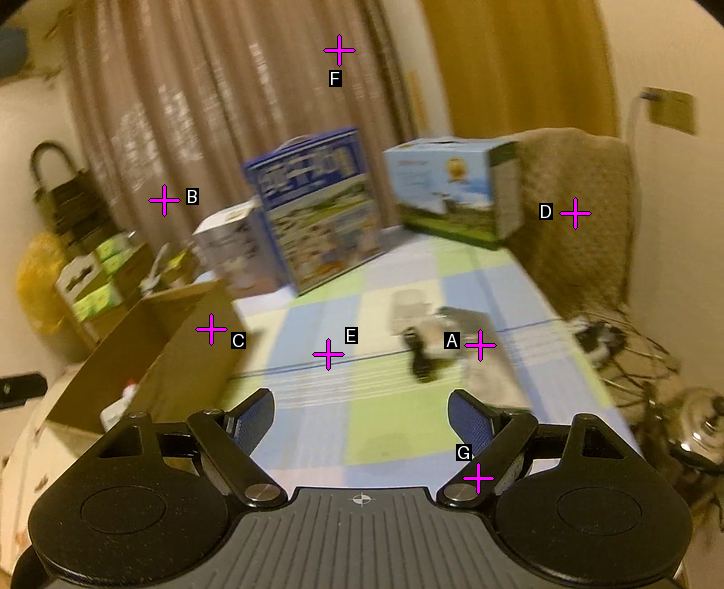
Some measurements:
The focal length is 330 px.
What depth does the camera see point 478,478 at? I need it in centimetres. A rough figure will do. 6 centimetres
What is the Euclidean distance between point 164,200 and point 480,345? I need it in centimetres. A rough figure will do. 189 centimetres
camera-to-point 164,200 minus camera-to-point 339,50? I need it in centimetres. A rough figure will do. 41 centimetres
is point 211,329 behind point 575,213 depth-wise No
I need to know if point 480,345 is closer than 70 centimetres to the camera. Yes
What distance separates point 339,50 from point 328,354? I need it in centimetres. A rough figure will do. 144 centimetres
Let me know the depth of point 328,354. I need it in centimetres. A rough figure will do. 51 centimetres
